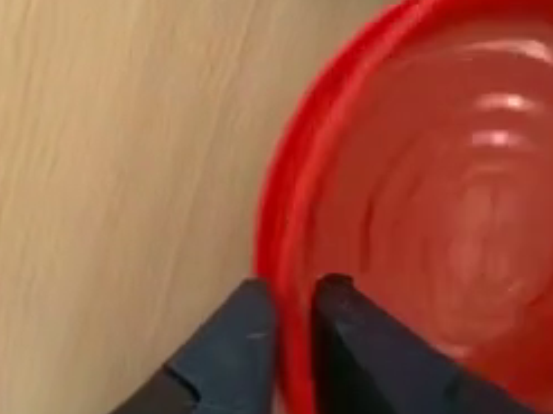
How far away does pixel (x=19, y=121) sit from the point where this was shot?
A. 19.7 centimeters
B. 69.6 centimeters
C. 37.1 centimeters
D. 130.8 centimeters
A
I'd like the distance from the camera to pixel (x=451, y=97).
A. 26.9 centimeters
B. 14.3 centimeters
B
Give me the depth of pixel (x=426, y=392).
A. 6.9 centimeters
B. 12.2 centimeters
A
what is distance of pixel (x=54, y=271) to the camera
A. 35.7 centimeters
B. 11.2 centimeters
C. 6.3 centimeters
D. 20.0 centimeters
D
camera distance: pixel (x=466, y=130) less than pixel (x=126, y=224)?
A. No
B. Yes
B
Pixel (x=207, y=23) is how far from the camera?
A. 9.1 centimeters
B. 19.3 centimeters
B
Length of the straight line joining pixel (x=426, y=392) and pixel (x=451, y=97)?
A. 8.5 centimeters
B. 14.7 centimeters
A
